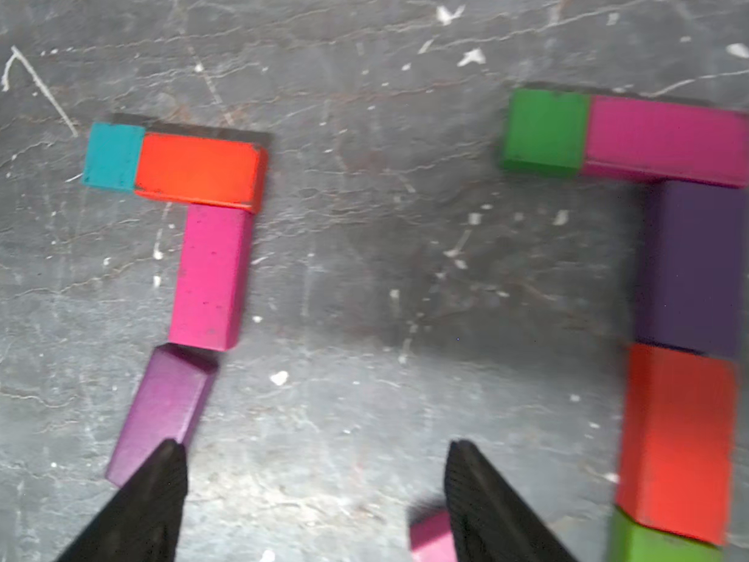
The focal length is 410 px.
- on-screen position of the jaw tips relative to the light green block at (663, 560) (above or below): above
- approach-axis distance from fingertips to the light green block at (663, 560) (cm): 2.1
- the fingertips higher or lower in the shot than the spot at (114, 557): higher
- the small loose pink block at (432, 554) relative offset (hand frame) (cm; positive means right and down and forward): [4.3, 9.2, 2.7]
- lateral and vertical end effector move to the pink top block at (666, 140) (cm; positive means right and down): [13.6, -4.3]
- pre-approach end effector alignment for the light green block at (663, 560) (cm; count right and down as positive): [12.4, 8.0]
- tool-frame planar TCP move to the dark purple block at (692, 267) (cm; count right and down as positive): [14.1, -0.4]
